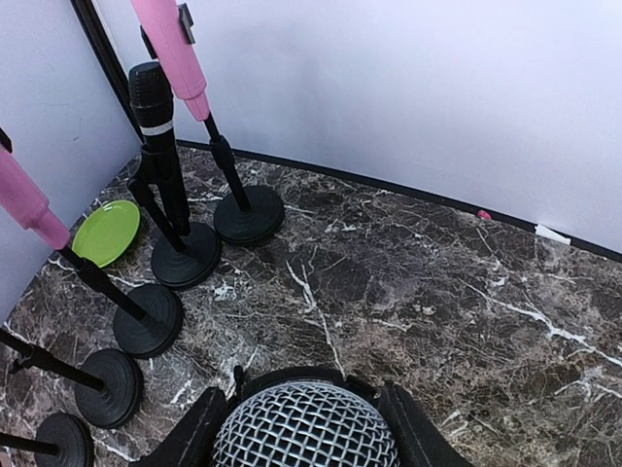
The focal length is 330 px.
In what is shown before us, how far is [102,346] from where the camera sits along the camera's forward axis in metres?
0.40

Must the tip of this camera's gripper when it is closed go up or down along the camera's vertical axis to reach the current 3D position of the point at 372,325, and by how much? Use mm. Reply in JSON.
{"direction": "down", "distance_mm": 54}

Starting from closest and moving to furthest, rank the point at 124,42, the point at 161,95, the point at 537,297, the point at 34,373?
the point at 161,95, the point at 537,297, the point at 34,373, the point at 124,42

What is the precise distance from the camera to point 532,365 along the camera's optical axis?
0.30 meters

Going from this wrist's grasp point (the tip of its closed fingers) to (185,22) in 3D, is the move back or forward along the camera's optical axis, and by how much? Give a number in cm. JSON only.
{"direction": "forward", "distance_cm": 13.3}

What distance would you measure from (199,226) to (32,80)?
0.45 m

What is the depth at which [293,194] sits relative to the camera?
1.698ft

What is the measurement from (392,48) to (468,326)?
0.34 metres

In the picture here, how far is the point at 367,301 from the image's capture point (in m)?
0.39

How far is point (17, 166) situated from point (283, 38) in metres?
0.36

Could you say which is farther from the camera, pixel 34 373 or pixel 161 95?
pixel 34 373

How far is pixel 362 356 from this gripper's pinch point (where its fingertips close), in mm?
280

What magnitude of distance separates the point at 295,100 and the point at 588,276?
1.662 ft

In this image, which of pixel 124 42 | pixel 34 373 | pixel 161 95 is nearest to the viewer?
pixel 161 95

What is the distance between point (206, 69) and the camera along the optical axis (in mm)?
499

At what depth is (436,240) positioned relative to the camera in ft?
1.40

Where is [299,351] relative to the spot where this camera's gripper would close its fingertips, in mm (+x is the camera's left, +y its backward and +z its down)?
(3, -273, 83)

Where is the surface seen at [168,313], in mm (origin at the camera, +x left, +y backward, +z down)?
(173, -401, 103)

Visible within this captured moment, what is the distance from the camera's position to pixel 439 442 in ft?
0.20

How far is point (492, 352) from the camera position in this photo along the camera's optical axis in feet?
1.07

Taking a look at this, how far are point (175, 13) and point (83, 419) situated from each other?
1.593 feet

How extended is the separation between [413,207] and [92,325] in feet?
1.68

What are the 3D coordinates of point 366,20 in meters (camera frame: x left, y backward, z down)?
(-0.076, -0.332, -0.250)

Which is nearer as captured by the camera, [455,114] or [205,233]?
[455,114]

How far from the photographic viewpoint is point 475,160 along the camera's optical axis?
409 mm

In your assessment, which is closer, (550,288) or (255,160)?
(550,288)

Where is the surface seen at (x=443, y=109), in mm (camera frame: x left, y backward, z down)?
(-180, -377, -158)
